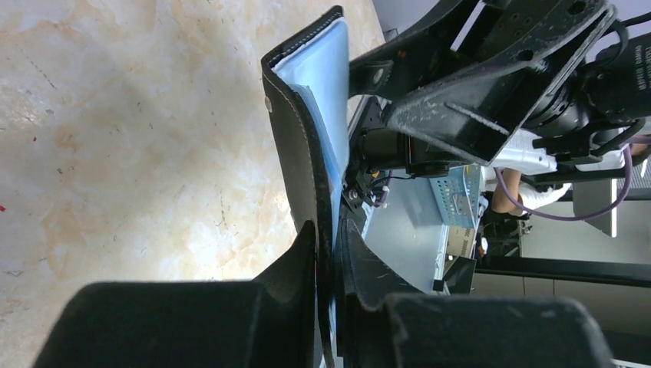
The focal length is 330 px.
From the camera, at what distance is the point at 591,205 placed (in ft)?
3.015

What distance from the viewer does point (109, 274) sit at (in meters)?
0.197

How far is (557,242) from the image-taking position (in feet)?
14.330

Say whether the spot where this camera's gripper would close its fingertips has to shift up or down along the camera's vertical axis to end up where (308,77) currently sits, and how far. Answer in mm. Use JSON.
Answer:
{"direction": "up", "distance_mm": 67}

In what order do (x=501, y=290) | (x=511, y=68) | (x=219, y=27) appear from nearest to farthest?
(x=511, y=68) < (x=219, y=27) < (x=501, y=290)

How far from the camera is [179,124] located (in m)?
0.242

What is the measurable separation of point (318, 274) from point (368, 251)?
1.8 centimetres

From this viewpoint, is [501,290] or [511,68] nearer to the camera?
[511,68]

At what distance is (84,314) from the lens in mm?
32

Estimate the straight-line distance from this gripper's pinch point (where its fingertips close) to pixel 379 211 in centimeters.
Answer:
40.3

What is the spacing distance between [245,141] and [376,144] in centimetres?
21.3

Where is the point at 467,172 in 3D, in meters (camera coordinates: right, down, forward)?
(0.386, -0.034, 0.938)

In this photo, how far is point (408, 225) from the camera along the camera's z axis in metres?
0.672

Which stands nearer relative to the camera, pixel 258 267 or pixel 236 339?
pixel 236 339

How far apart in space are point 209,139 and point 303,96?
154 mm

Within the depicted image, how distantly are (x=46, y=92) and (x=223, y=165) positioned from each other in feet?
0.404

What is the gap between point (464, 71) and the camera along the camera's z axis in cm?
18.0

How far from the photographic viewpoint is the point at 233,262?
0.281m

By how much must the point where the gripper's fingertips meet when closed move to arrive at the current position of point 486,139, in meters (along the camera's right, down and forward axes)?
(0.096, -0.047, 0.056)

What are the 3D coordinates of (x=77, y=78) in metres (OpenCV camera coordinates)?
(-0.144, -0.060, 0.187)

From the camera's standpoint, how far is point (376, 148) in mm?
458

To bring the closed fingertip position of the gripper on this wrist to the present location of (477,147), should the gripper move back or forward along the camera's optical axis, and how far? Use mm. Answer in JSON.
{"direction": "forward", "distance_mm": 58}

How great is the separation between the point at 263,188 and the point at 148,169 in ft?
0.371

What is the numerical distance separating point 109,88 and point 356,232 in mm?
178

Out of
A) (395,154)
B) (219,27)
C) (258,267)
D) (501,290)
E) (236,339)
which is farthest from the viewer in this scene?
(501,290)

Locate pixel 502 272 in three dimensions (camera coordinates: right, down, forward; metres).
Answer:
(2.056, 1.063, 3.950)

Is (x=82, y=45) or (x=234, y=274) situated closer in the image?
(x=82, y=45)
